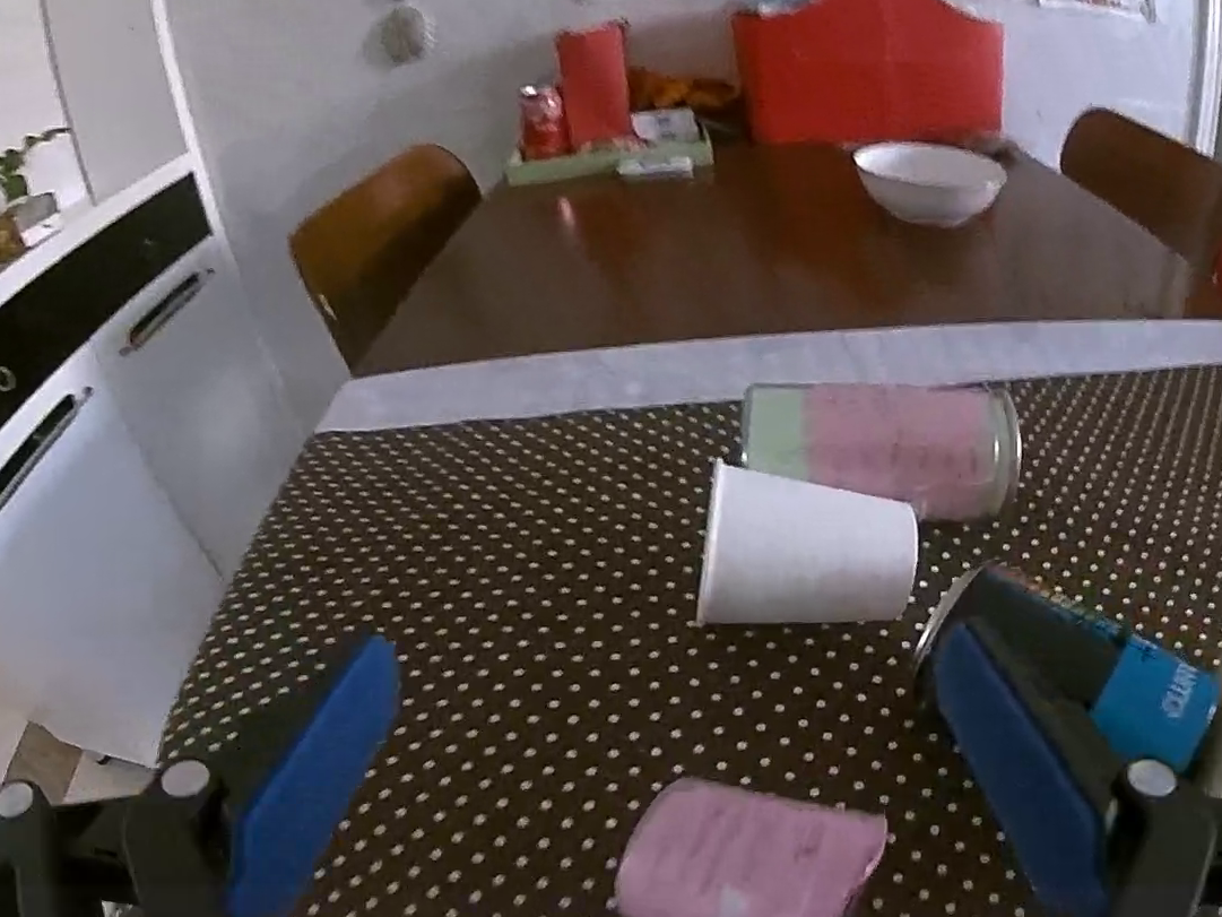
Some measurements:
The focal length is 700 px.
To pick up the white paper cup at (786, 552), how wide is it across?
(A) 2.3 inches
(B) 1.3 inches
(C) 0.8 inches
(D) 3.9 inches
A
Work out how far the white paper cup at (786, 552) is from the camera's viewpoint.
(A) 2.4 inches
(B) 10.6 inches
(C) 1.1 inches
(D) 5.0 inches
B
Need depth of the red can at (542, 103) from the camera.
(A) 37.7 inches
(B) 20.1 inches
A
